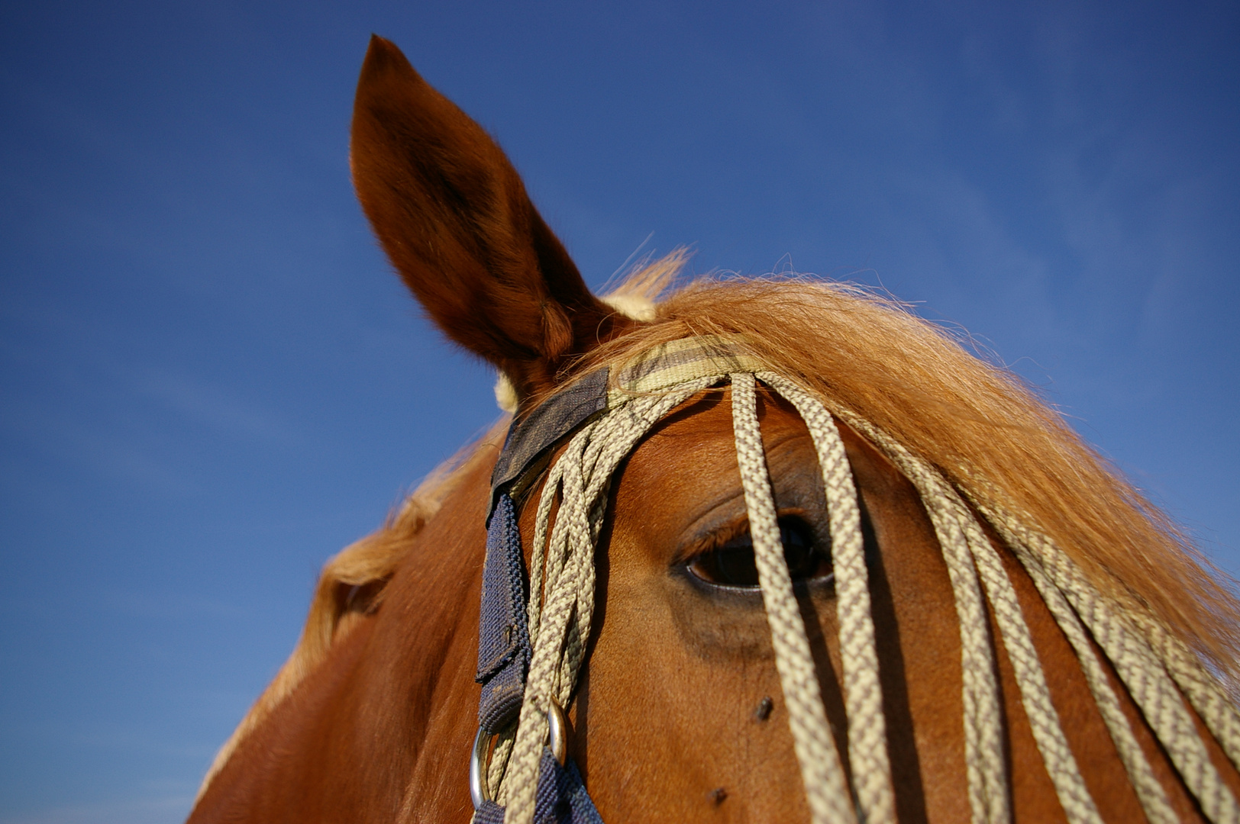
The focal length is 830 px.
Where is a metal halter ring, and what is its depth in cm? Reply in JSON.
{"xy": [485, 752], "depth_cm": 28.5}
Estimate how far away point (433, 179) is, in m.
0.350
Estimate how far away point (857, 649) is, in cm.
22.2
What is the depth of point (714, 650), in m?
0.249
